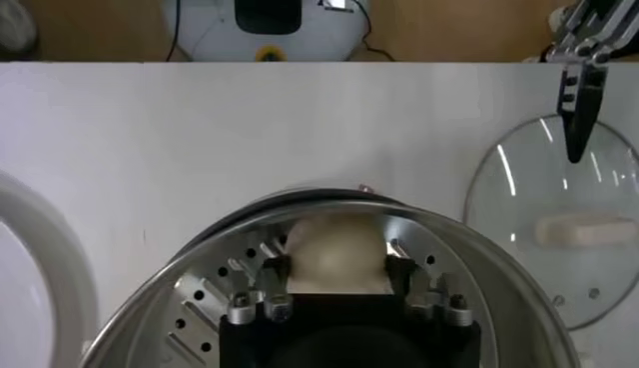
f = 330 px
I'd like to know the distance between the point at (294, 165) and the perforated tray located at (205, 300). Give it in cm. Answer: ~17.8 cm
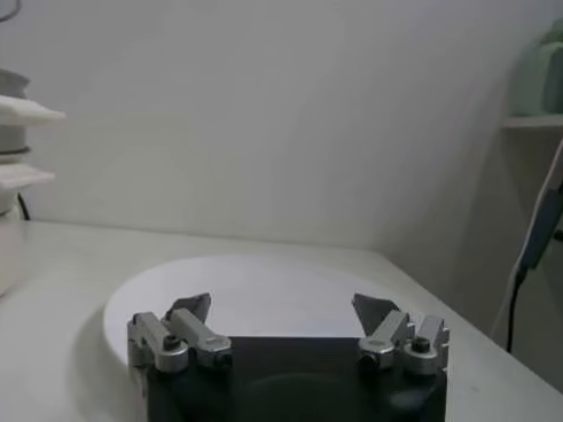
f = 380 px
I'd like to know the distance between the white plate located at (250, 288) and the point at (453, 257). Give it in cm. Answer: ~50.1 cm
